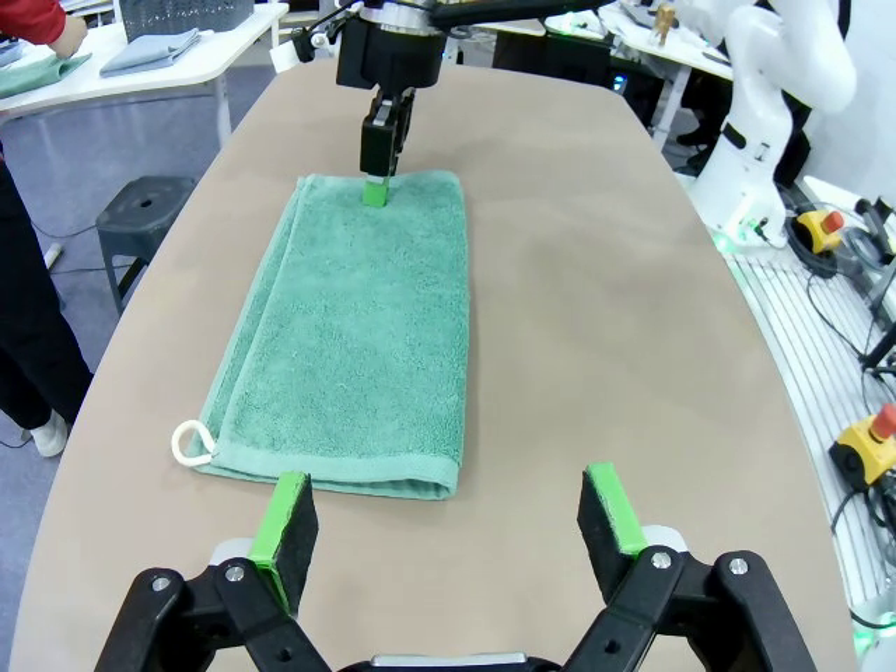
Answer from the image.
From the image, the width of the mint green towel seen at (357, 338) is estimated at 18.5 cm.
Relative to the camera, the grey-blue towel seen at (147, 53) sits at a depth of 74.3 cm.
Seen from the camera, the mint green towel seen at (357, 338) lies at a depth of 38.7 cm.
